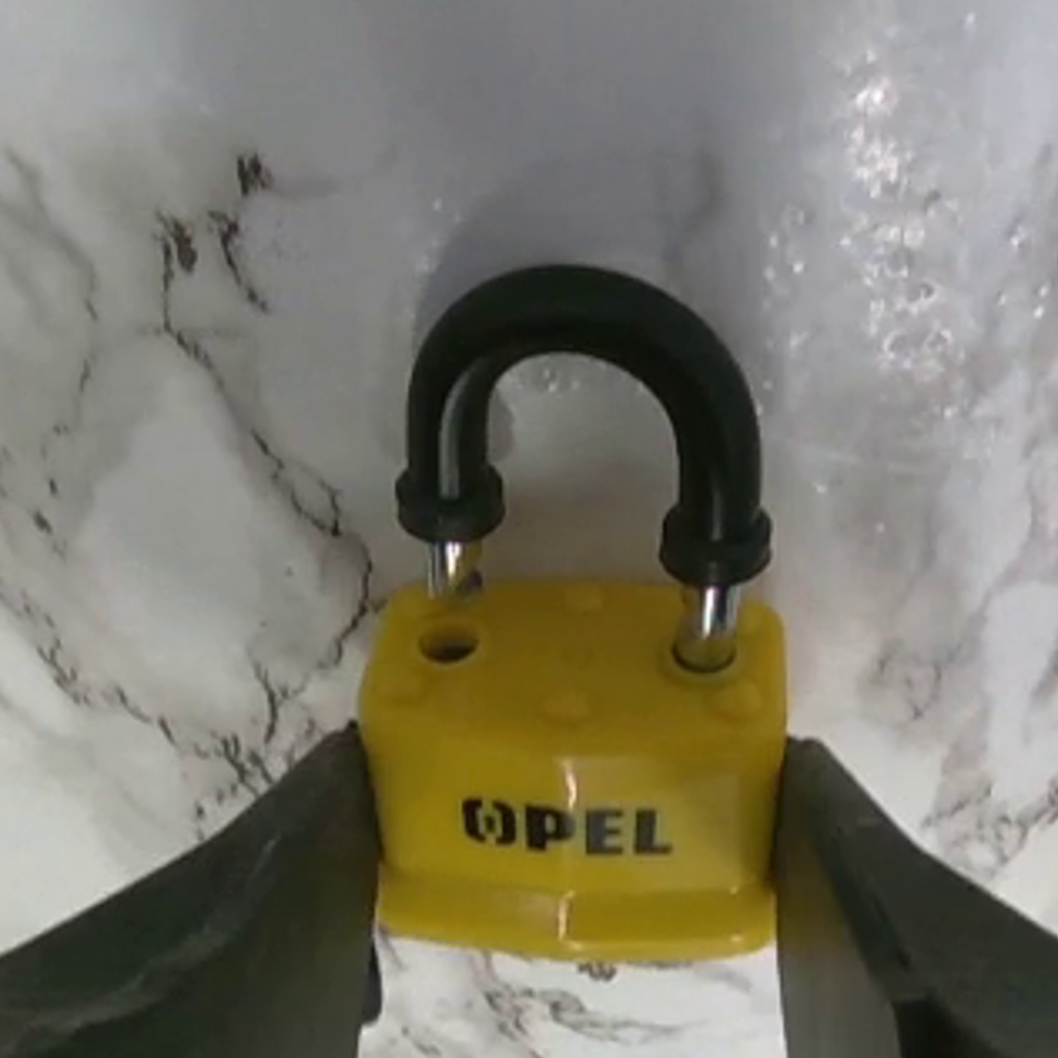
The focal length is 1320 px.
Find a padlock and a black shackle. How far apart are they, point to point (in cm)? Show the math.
Padlock: pixel (574, 738), depth ≈ 13.3 cm
Black shackle: pixel (604, 316), depth ≈ 11.4 cm
Offset in the image plane ≈ 3.9 cm
Depth offset = 13.3 - 11.4 = 1.9 cm
Total distance = sqrt(offset in the image plane^2 + depth offset^2) = sqrt(3.9^2 + 1.9^2) = 4.3 cm
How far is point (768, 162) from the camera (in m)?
0.113
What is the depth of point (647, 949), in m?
0.145
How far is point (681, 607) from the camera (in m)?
0.144
